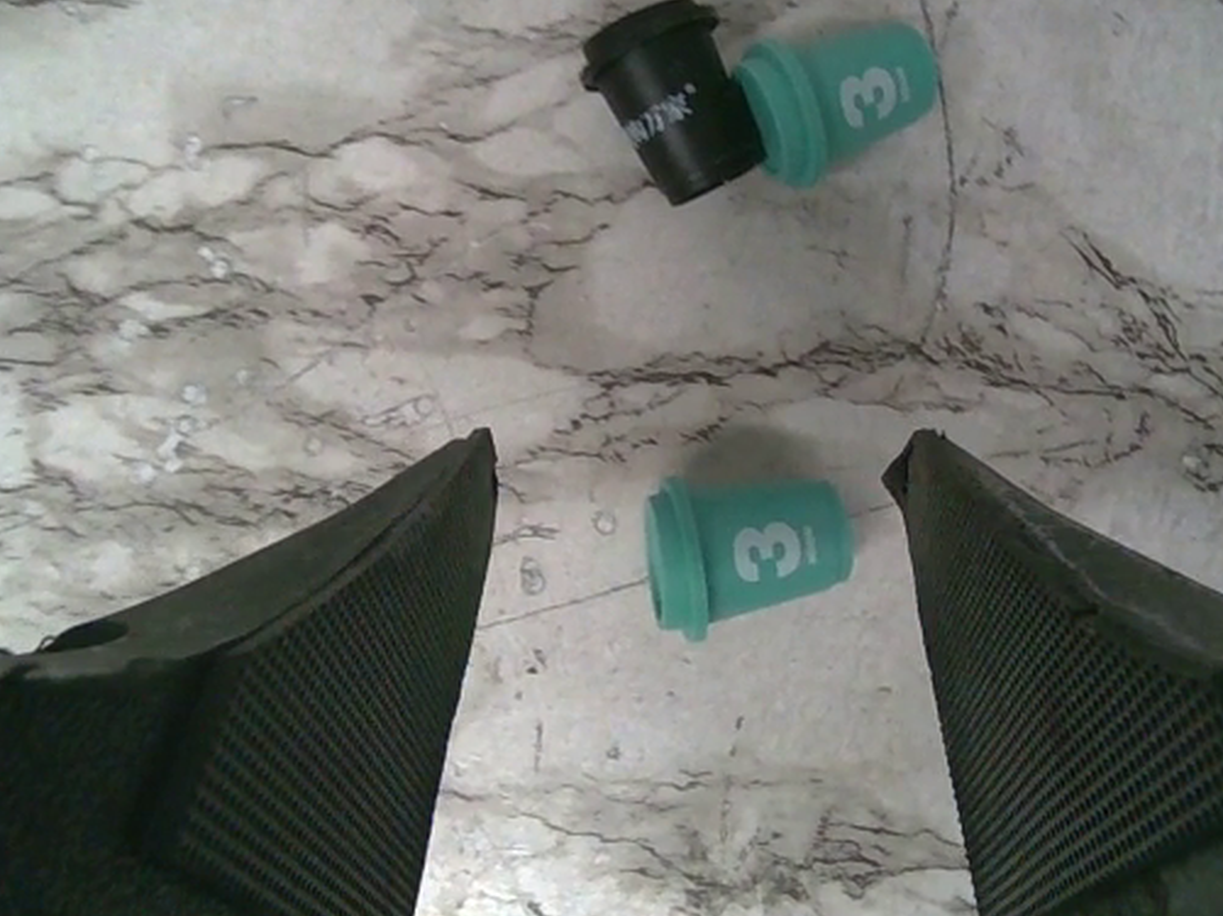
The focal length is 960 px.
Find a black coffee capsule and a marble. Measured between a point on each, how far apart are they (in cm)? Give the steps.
Black coffee capsule: at (655, 67), depth ≈ 21.9 cm
Marble: at (286, 206), depth ≈ 24.6 cm
Offset across the image ≈ 10.1 cm
Depth offset = 24.6 - 21.9 = 2.7 cm
Straight-line distance = √(offset across the image² + depth offset²) = √(10.1² + 2.7²) = 10.5 cm
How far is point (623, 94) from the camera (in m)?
0.223
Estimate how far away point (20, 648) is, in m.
0.232
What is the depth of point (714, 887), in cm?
22.6
